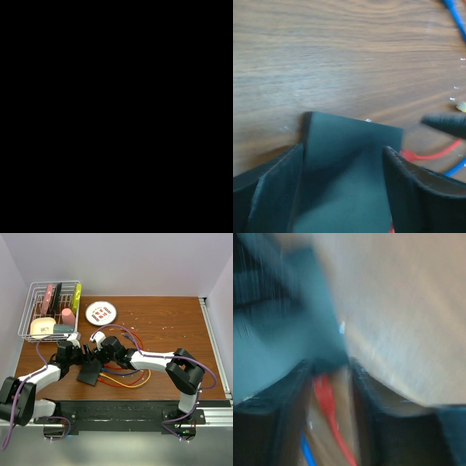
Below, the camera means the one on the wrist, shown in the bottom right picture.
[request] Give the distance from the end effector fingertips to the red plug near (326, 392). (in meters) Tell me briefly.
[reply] Straight-line range from the fingertips to the red plug near (326, 392): 0.042m.
